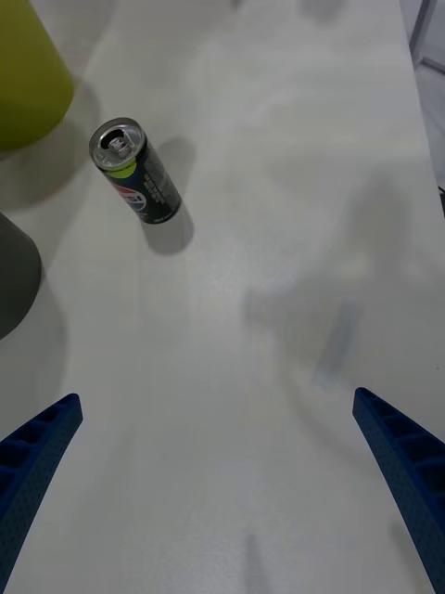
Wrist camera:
Input: I'm wondering whether the can is less wide than 9 centimetres. Answer yes or no.
Output: yes
Input: Of the green bin and the can, which sits deeper in the scene?
Output: I think the green bin.
Input: Report the longest visible dimension of the can.
Output: 11.0 centimetres end to end.
